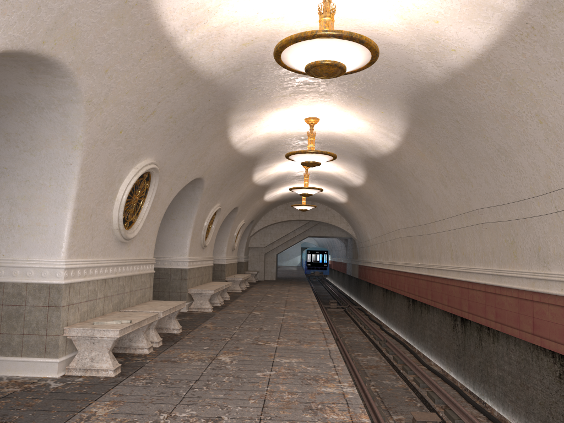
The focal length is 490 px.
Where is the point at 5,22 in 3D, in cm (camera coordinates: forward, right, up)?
(324, -184, 125)

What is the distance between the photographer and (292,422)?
13.0ft

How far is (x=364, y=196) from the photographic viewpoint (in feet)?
52.1

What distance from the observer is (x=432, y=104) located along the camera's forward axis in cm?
691

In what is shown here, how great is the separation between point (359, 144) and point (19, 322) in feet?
25.1

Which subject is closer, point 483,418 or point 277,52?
point 277,52

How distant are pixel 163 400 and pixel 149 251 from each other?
4092 millimetres

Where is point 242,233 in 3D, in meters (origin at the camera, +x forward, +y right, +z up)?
(20.43, -1.67, -0.91)

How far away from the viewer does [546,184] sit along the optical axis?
5697 mm

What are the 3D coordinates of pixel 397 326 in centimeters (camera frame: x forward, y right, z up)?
(1525, 360, -359)

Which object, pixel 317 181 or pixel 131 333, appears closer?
pixel 131 333

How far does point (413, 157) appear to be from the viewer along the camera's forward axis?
30.6 ft

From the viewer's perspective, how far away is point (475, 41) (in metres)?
5.03

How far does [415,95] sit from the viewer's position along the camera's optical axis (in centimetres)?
697

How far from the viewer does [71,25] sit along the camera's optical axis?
148 inches

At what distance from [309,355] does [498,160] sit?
366 cm

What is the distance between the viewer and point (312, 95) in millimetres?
8134

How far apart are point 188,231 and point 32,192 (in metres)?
6.04

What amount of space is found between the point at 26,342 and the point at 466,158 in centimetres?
633

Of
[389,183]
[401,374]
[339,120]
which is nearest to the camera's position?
[339,120]

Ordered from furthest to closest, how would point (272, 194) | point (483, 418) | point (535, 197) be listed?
point (272, 194) → point (483, 418) → point (535, 197)

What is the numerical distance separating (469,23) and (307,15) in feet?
5.60

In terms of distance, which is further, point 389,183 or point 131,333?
point 389,183
